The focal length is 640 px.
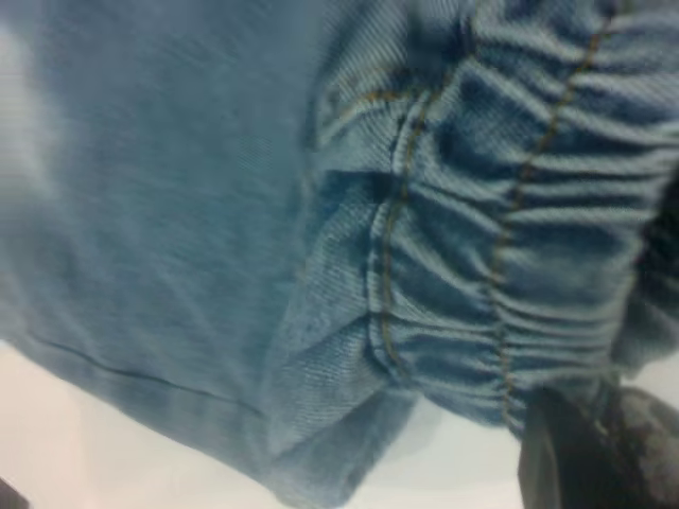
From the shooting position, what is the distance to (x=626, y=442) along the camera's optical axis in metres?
0.102

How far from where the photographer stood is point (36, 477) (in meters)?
0.361

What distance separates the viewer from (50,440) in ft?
1.138

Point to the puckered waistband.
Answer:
(508, 244)

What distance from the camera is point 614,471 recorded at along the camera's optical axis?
0.303ft

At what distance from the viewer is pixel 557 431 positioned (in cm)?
10.5

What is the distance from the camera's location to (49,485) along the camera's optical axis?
1.161 feet

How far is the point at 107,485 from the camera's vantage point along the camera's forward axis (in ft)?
1.065

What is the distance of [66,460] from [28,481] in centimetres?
4.5

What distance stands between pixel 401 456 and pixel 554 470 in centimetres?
13.4

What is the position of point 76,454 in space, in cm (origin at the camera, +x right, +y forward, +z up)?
(-13.2, 33.5, -10.0)

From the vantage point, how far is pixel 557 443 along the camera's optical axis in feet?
0.334

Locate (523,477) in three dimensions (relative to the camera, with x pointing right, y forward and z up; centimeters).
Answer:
(3.8, 13.0, -4.4)
